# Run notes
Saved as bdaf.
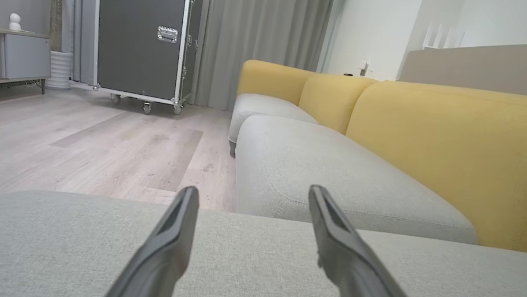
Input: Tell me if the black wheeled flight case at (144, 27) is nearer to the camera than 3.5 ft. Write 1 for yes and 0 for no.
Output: 0
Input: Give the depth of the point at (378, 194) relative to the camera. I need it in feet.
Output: around 2.3 ft
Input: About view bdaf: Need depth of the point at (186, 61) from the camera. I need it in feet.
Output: around 8.7 ft
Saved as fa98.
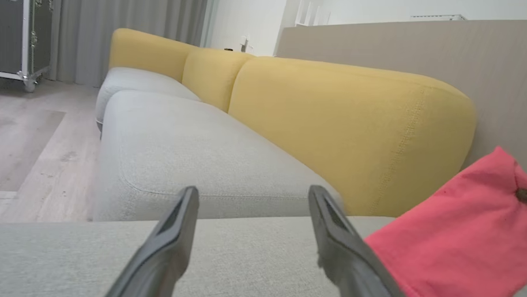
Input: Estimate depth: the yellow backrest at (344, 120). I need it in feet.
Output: around 2.8 ft
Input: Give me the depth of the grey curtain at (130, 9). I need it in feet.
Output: around 9.9 ft
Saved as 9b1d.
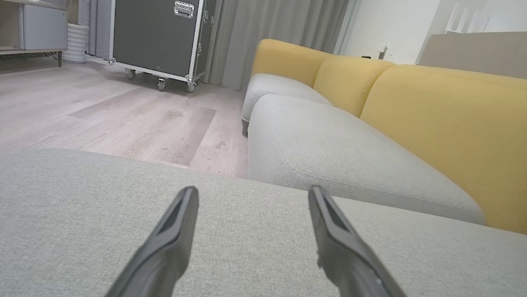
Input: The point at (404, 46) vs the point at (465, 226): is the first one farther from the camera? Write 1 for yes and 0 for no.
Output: 1
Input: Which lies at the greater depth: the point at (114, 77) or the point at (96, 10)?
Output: the point at (96, 10)
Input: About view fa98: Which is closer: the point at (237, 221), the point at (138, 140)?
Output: the point at (237, 221)
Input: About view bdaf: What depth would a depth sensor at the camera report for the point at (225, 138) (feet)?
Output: around 7.6 ft
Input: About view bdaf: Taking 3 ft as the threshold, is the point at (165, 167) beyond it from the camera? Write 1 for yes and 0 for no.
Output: 1
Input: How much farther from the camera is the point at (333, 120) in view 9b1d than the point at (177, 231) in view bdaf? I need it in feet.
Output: 3.5 ft
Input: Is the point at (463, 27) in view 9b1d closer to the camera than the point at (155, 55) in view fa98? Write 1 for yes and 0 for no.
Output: 1
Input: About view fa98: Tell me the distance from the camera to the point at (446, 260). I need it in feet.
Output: around 0.9 ft
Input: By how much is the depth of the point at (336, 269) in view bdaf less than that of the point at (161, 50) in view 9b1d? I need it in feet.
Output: 7.7 ft
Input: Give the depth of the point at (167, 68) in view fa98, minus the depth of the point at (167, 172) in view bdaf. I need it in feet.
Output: 3.7 ft
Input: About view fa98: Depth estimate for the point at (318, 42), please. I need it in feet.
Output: around 5.0 ft
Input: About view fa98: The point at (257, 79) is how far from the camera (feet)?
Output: around 4.5 ft
